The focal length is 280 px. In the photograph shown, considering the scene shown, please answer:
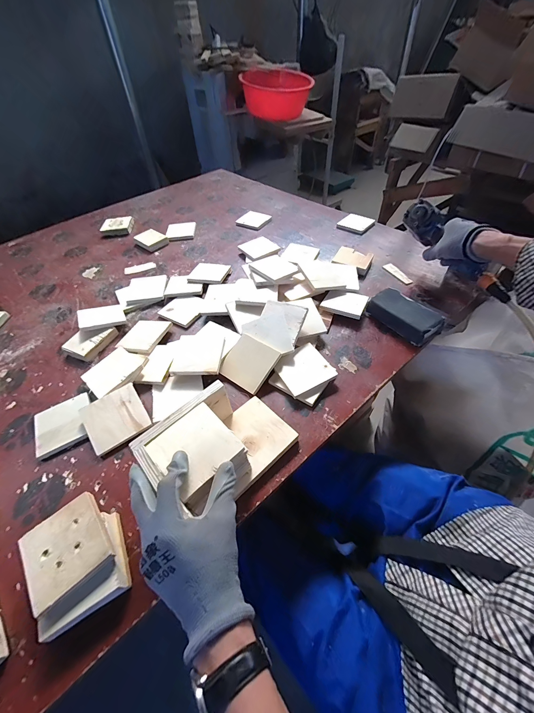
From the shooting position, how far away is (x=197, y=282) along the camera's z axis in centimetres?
70.6

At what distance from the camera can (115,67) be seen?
4.802 feet

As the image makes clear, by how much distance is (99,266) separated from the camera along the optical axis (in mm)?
809

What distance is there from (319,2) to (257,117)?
99.6cm

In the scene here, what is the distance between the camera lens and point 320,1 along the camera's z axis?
5.701 ft

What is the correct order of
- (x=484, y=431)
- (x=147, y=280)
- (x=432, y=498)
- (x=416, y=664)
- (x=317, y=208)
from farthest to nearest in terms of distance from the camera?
1. (x=317, y=208)
2. (x=147, y=280)
3. (x=484, y=431)
4. (x=432, y=498)
5. (x=416, y=664)

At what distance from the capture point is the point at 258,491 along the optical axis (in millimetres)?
399

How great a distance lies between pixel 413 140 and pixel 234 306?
140.9 cm

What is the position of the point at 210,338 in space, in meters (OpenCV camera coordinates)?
(-0.112, -0.036, 0.563)

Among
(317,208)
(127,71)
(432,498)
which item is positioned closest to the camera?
(432,498)

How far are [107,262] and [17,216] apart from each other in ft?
4.68

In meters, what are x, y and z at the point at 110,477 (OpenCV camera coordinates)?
(-0.234, 0.182, 0.427)

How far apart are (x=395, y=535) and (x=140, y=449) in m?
0.39

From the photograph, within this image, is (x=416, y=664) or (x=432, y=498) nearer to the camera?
(x=416, y=664)

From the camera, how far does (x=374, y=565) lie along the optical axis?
428 mm

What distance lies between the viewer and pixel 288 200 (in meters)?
1.03

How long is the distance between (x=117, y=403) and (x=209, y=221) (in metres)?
0.72

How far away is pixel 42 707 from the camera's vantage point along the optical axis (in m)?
0.28

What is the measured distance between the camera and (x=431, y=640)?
31.0 centimetres

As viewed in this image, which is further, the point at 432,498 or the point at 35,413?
the point at 35,413

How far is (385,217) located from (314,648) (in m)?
1.83

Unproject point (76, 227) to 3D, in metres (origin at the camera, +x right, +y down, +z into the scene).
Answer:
(-0.649, -0.439, 0.970)

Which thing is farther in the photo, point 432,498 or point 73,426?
point 73,426
